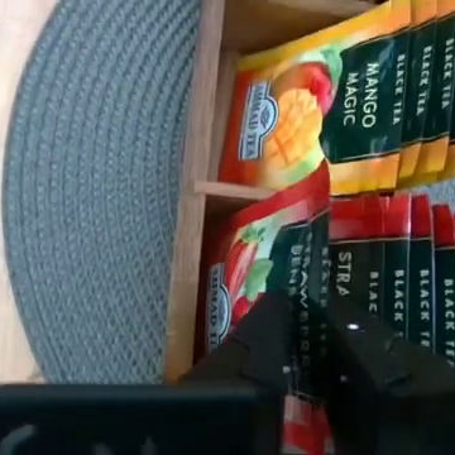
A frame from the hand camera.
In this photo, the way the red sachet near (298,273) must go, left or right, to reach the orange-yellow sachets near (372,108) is right.
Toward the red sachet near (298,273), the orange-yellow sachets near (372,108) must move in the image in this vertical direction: down.
